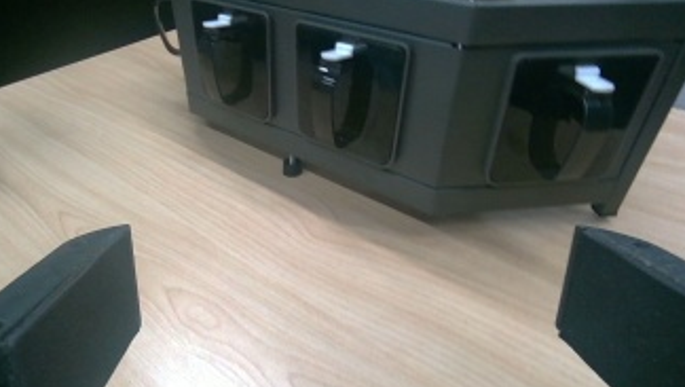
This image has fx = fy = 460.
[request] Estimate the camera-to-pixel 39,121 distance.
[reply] In camera coordinates, pixel 39,121 has a depth of 44.9 centimeters.
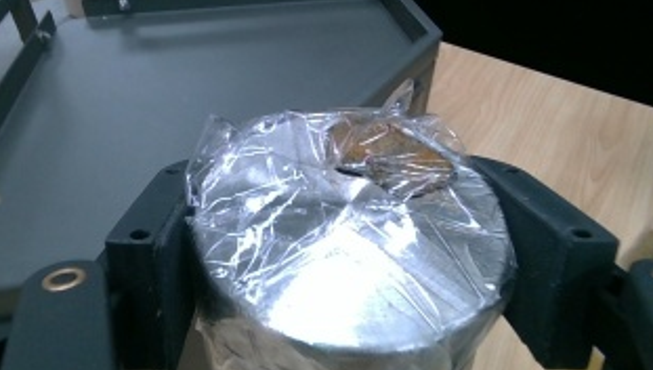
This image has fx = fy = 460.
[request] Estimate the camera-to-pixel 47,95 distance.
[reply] In camera coordinates, pixel 47,95 has a depth of 31.3 centimeters.
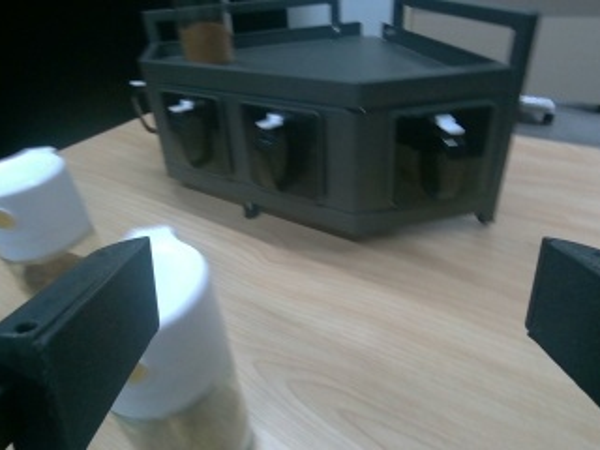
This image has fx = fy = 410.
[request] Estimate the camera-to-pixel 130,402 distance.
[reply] In camera coordinates, pixel 130,402 has a depth of 16.4 centimeters.
